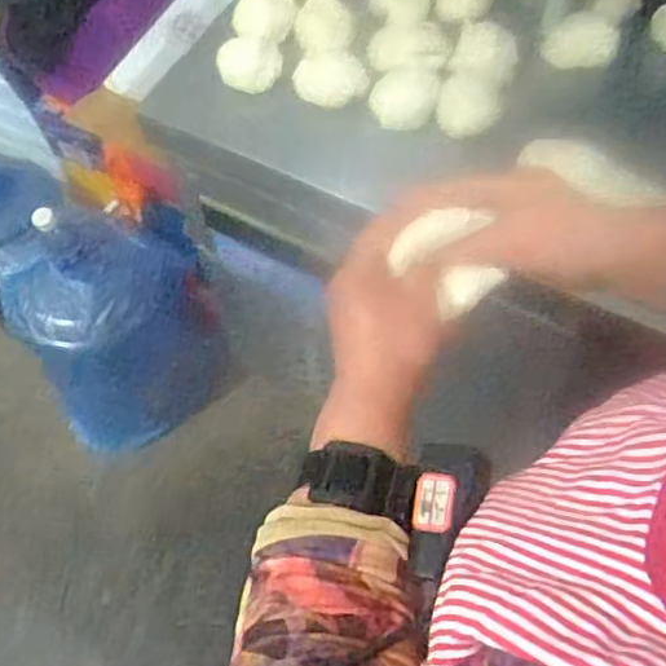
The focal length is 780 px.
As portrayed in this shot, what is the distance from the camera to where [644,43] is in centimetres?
83.7

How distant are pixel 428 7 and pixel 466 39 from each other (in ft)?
0.291

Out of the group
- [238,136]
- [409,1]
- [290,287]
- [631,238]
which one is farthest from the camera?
[290,287]

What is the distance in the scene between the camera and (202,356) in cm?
129.1

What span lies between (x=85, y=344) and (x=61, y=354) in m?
0.063

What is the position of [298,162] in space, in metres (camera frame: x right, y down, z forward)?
(-0.036, -0.175, 0.801)

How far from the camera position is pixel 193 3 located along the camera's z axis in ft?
3.762

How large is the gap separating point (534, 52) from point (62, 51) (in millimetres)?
827

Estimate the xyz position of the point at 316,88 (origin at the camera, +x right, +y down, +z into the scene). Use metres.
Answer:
(-0.018, -0.259, 0.830)

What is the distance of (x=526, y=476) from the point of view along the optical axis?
1.386 feet

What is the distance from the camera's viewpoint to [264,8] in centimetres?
90.3

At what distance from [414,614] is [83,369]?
102.7 cm

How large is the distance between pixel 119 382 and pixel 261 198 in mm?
590

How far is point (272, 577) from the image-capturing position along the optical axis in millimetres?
383

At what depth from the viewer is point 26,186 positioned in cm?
138.5

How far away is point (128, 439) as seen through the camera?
4.729ft

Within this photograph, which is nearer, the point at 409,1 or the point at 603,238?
the point at 603,238

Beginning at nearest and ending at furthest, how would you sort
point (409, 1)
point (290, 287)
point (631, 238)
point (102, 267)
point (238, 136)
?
point (631, 238)
point (238, 136)
point (409, 1)
point (290, 287)
point (102, 267)

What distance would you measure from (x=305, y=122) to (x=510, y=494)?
0.516 metres

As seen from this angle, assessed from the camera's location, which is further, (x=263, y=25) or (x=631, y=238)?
(x=263, y=25)

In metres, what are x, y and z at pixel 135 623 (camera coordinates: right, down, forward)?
(-0.381, 0.560, 1.495)

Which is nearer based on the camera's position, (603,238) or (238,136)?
(603,238)

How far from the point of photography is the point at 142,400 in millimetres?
1370
